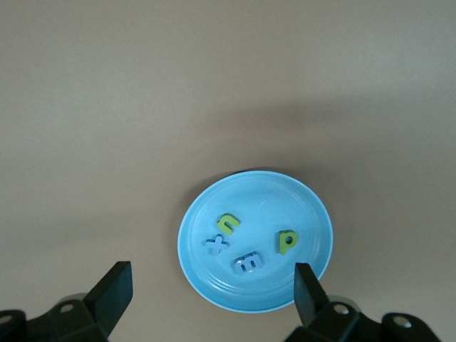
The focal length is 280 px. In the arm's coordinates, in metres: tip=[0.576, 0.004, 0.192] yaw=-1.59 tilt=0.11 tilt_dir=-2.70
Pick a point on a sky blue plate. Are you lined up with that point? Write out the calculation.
Sky blue plate: pixel (274, 224)
Spot straight below the gripper: (214, 194)
Error right in the picture ≈ 0.079 m
Error up in the picture ≈ -0.045 m
Picture right, in the arm's axes = (cos(yaw), sin(yaw)) = (cos(-1.59), sin(-1.59)) = (-0.019, -1.000)
Picture up, in the arm's axes = (-sin(yaw), cos(yaw)) = (1.000, -0.019)
Move = error right × picture right + error up × picture up = 0.079 × (-0.019, -1.000) + (-0.045) × (1.000, -0.019) = (-0.047, -0.078) m
New position = tip + move = (0.576, 0.004) + (-0.047, -0.078) = (0.529, -0.074) m
Distance to move = √((-0.047)² + (-0.078)²) = 0.091 m
Lined up (within 0.02 m)? 0.091 ≥ 0.02, so no
